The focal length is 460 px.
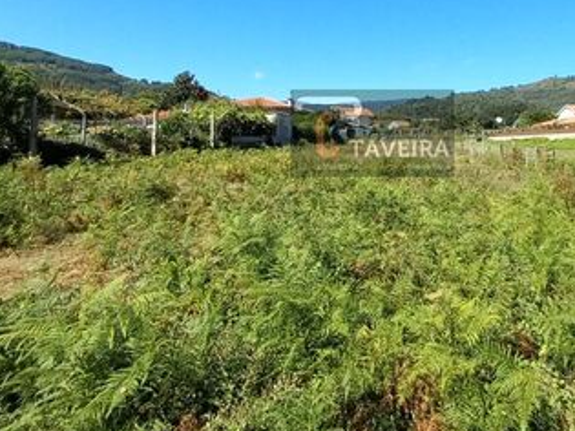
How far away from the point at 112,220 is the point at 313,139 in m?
24.9

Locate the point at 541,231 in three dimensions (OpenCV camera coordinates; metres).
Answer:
(3.05, 0.19, 5.22)

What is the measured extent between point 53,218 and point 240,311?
4682 mm

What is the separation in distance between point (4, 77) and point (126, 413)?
1369cm

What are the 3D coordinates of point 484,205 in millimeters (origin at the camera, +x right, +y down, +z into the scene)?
(3350, -168, 7457)

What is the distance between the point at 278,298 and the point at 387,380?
1.03 meters

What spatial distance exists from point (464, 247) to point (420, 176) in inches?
289

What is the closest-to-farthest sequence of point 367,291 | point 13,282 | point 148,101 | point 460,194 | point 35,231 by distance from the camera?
1. point 367,291
2. point 13,282
3. point 35,231
4. point 460,194
5. point 148,101

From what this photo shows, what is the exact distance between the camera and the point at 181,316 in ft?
13.2

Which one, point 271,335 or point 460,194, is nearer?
point 271,335

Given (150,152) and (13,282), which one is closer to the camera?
(13,282)

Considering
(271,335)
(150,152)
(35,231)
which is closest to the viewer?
(271,335)

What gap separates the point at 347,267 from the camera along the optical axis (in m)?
5.00

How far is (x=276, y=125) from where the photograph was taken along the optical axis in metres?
29.7

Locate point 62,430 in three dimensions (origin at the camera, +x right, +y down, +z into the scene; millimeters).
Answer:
(-1090, 1047, 2875)

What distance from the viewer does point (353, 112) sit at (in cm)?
3402

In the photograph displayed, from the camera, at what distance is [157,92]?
46674 millimetres

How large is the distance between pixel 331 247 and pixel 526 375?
2.75 m

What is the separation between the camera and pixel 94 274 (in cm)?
549

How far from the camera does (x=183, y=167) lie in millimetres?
13021

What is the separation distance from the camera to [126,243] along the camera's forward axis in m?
6.24

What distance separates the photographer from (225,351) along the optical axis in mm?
3415

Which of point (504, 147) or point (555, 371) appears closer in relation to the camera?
point (555, 371)
